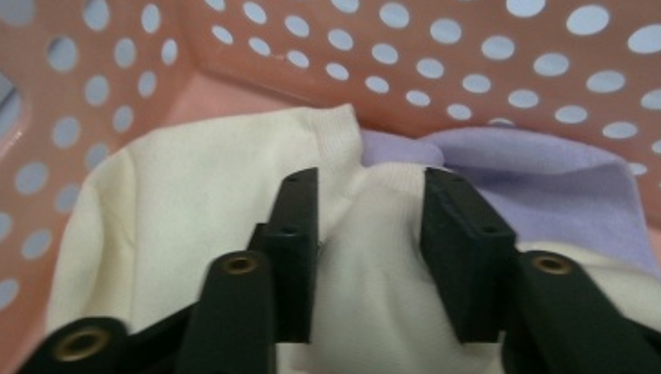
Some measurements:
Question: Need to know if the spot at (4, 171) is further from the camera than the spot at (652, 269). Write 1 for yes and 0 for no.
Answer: 0

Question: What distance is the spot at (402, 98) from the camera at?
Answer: 13.8 centimeters

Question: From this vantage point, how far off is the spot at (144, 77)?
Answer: 13.2 centimeters

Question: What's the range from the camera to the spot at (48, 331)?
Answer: 11.2 centimeters

